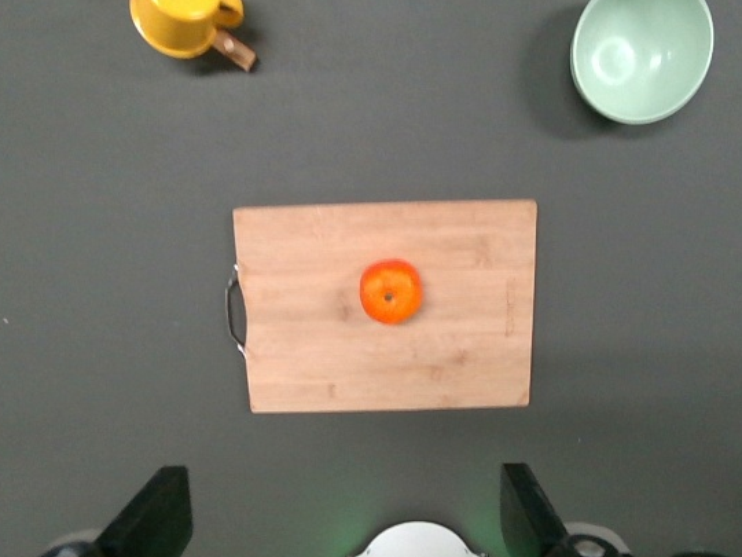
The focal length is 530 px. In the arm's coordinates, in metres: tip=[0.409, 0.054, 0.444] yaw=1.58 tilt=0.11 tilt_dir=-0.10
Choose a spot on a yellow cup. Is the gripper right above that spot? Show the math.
Yellow cup: pixel (184, 10)
Going straight down, the gripper lands at: (374, 284)
Offset right in the picture ≈ -0.152 m
Offset up in the picture ≈ 0.244 m
Picture right, in the arm's axes = (cos(yaw), sin(yaw)) = (cos(1.58), sin(1.58)) = (-0.009, 1.000)
Picture up, in the arm's axes = (-sin(yaw), cos(yaw)) = (-1.000, -0.009)
Move = offset right × picture right + offset up × picture up = -0.152 × (-0.009, 1.000) + 0.244 × (-1.000, -0.009) = (-0.243, -0.154) m
Target = tip + move = (0.409, 0.054) + (-0.243, -0.154) = (0.166, -0.100) m
Length of the move = √((-0.243)² + (-0.154)²) = 0.288 m
Lined up (within 0.02 m)? 0.288 ≥ 0.02, so no
